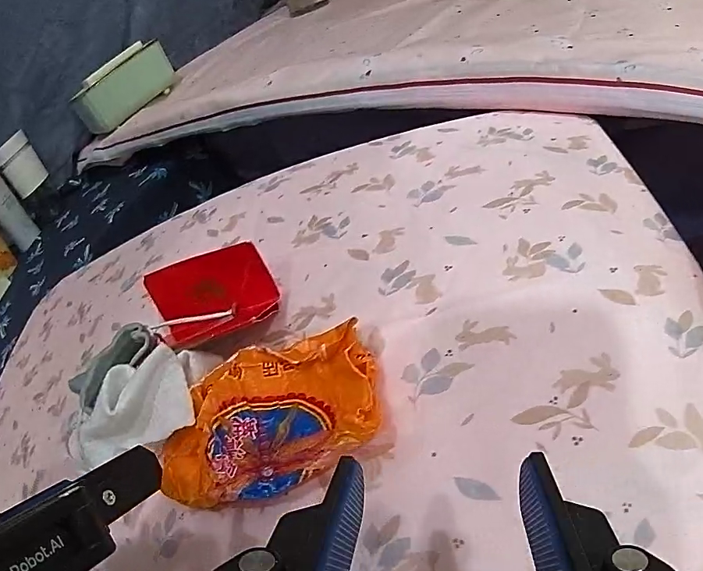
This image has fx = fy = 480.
Q1. At which pixel can you see a red envelope, and how far away, in m? Return JSON.
A1. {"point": [207, 291], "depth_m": 0.307}

Q2. How far back from the lens is the white tissue? [m] Return JSON.
A2. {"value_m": 0.237}

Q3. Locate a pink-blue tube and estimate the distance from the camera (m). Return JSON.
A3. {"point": null, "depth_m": null}

Q4. Where in the image do you see the green box, and how far from the camera (in m)? Return JSON.
A4. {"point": [126, 84], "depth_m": 0.792}

Q5. What distance separates the surface at (x=506, y=492) from the camera? [m] Return JSON.
A5. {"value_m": 0.171}

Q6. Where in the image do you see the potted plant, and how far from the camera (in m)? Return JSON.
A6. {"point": null, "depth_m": null}

